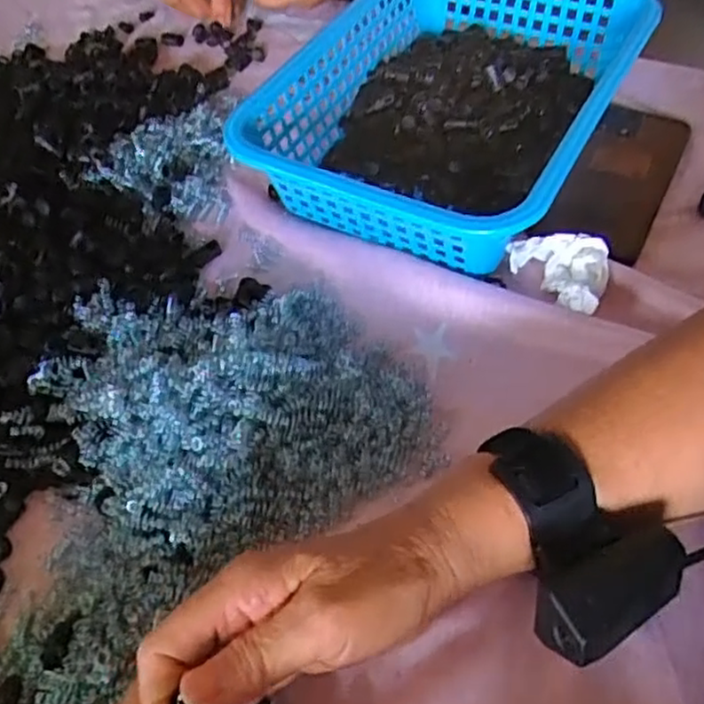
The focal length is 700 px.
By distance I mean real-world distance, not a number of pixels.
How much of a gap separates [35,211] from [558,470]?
36.8cm

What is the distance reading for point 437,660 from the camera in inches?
12.89

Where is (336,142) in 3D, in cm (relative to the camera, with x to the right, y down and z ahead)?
(-1.2, -16.2, 53.1)

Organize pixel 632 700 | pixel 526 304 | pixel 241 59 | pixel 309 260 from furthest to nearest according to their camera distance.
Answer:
1. pixel 241 59
2. pixel 309 260
3. pixel 526 304
4. pixel 632 700

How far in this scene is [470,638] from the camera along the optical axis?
327 mm

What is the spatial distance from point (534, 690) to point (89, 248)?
370mm

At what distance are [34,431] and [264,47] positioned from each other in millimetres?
418

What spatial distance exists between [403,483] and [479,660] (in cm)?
9.5

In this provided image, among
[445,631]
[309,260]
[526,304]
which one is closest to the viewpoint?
[445,631]

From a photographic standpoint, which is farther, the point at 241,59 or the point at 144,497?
the point at 241,59

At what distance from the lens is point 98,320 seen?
435 mm

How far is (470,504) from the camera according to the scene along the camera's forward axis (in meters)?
0.30

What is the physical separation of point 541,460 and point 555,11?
0.42m

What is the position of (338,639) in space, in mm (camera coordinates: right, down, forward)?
(-5, 105, 260)

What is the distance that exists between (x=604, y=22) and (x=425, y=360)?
13.17 inches

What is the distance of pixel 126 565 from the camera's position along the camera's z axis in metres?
0.36

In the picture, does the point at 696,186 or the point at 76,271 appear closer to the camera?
the point at 76,271

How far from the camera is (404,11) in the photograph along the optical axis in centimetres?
59.0

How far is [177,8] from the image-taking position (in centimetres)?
66.6

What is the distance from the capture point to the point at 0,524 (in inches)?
15.38

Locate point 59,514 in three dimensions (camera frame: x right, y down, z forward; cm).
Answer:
(-15.9, 8.8, 39.0)

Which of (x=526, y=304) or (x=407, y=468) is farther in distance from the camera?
(x=526, y=304)

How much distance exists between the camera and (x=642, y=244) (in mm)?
460
